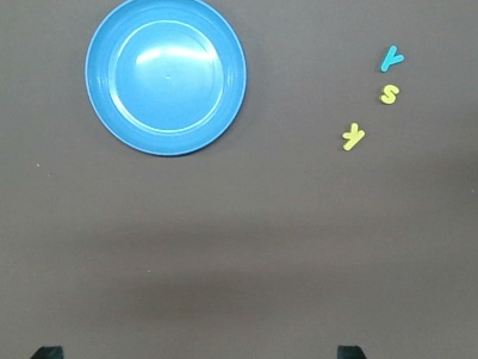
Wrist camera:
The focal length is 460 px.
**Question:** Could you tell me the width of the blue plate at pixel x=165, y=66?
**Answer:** 7.8 in

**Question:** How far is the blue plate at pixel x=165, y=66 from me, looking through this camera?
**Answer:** 23.1 in

